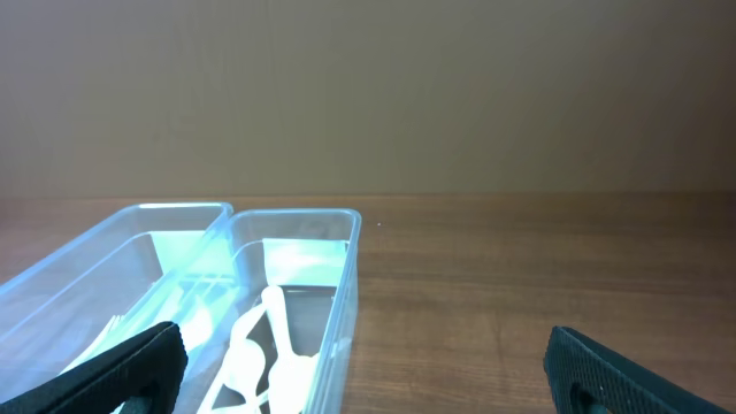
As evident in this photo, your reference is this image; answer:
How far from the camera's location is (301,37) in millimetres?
523

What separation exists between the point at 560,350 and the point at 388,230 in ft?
1.411

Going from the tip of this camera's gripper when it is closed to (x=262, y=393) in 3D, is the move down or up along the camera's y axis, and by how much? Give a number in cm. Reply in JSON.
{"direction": "down", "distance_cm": 11.2}

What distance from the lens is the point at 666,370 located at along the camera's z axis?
0.951ft

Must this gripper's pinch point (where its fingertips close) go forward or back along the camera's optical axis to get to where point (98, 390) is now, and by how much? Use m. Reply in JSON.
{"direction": "back", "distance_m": 0.029}

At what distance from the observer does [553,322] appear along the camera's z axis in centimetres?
34.3

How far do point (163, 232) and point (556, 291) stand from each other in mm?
426

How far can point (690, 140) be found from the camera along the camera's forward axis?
52.8 cm

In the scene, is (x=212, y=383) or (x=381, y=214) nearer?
(x=212, y=383)

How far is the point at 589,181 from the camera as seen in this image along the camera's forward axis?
57.4 cm

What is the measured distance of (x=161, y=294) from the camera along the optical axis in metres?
0.289

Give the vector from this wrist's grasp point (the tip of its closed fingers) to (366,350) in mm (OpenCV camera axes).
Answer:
(2, 93, 234)

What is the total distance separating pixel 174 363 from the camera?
0.090 meters

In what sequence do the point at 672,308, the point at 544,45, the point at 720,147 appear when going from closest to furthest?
the point at 672,308
the point at 544,45
the point at 720,147

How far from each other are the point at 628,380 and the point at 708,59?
613 millimetres

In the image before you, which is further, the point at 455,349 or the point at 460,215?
the point at 460,215

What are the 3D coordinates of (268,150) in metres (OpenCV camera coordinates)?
(-0.158, -0.092, 0.615)

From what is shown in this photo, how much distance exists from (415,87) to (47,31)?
0.564 m

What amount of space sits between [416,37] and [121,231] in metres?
0.431

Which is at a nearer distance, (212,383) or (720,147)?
(212,383)

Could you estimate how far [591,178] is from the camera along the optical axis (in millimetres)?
572

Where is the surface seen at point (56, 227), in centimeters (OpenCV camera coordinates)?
(-49.4, 3.4, 59.3)

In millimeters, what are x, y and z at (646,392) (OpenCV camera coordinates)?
(48, 32, 63)

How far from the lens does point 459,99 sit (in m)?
0.538

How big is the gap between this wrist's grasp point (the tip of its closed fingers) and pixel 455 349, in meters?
0.259

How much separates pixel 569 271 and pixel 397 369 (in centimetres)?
23.3

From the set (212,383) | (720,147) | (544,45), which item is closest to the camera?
(212,383)
